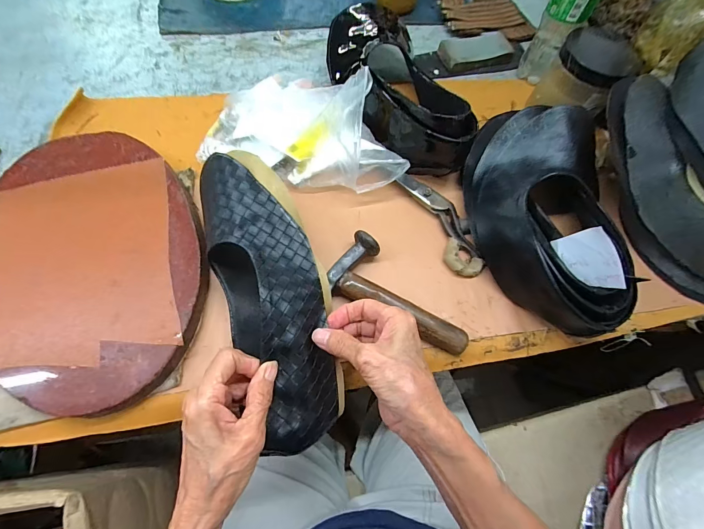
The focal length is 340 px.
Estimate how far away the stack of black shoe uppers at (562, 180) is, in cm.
34.5
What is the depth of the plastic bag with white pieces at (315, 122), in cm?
38.7
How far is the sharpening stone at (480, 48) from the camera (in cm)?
49.7
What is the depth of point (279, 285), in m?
0.271
